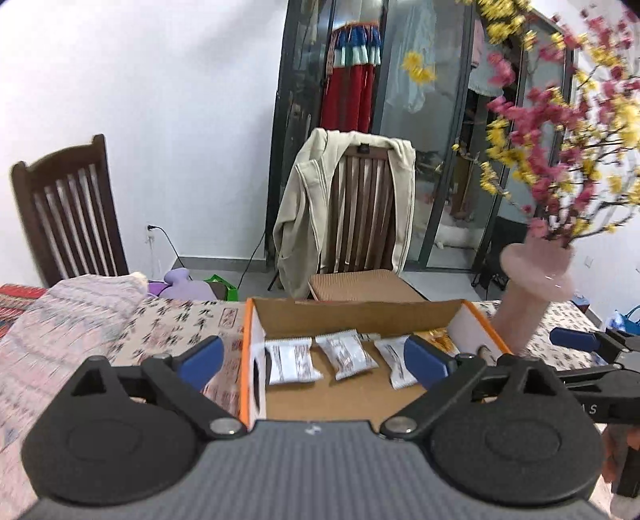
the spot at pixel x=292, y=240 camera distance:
1135 mm
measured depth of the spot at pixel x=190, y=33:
1115 mm
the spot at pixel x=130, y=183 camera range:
1019 mm
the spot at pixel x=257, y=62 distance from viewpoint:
1326 mm
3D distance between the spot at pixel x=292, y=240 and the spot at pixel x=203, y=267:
845 mm
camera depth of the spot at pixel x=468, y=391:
72 mm
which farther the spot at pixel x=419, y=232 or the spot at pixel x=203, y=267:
the spot at pixel x=419, y=232
